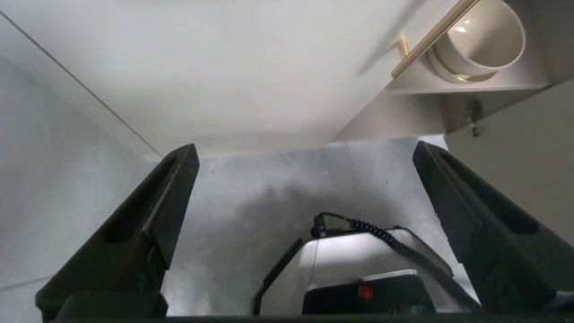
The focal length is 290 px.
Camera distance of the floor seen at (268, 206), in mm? Approximately 844 millimetres.
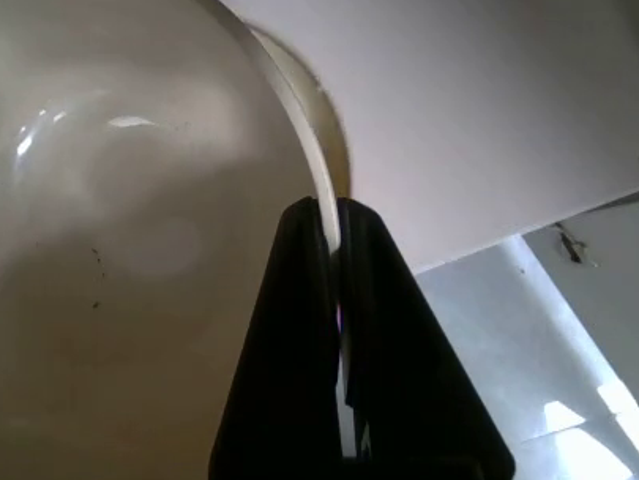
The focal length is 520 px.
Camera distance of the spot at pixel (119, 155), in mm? Approximately 187 millimetres.
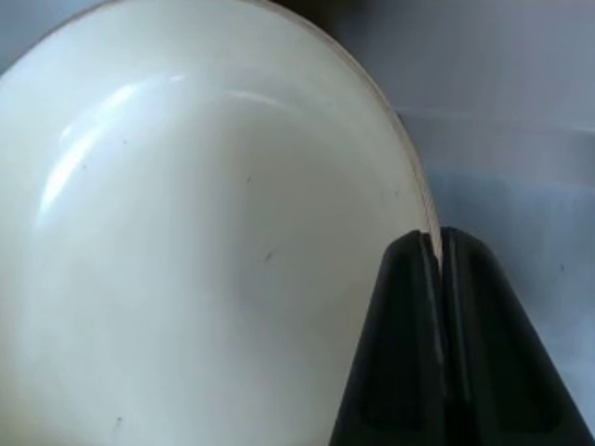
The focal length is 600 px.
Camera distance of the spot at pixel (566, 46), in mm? Approximately 539 millimetres.
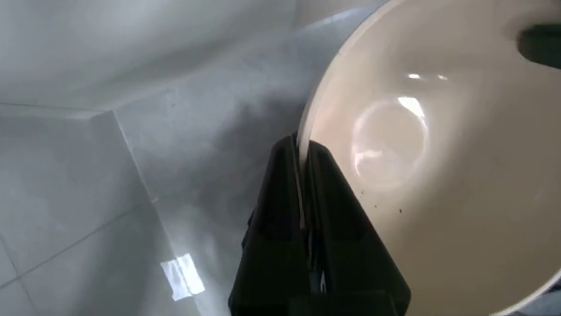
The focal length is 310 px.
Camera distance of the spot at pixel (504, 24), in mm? Approximately 146 millimetres.
